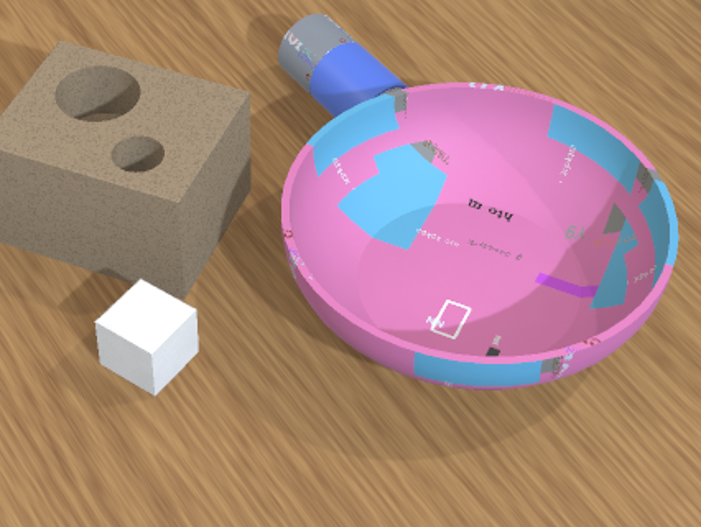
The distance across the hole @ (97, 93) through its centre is 2.9 cm.
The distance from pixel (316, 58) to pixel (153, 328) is 14.1 cm.
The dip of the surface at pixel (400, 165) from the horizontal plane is 43 deg.
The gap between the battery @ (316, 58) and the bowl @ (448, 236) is 1.4 cm.
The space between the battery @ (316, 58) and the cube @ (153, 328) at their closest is 10.8 cm.
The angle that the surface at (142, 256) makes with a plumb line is 0 deg.
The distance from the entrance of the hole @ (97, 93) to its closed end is 2.1 cm.
